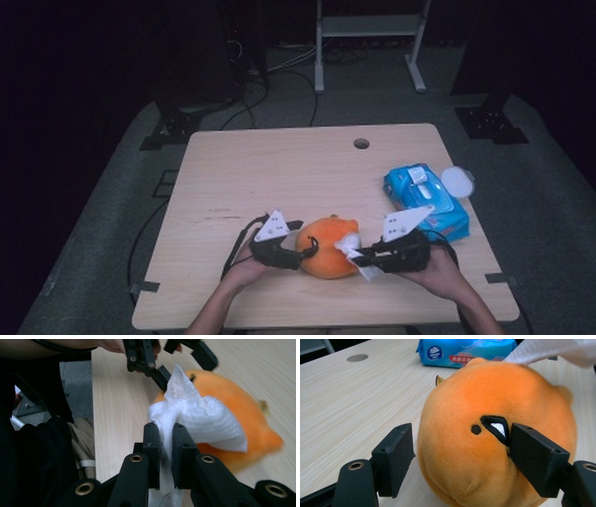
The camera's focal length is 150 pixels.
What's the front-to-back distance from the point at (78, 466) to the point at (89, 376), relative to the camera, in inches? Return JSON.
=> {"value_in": 44.4}
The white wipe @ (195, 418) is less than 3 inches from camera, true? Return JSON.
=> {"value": false}
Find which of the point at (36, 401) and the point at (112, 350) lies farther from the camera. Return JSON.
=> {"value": "point at (36, 401)"}
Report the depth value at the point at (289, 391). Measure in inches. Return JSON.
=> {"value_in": 10.6}
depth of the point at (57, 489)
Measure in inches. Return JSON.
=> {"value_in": 9.8}
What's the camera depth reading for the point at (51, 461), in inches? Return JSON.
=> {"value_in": 10.3}
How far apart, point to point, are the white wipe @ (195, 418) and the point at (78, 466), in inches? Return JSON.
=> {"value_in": 11.4}
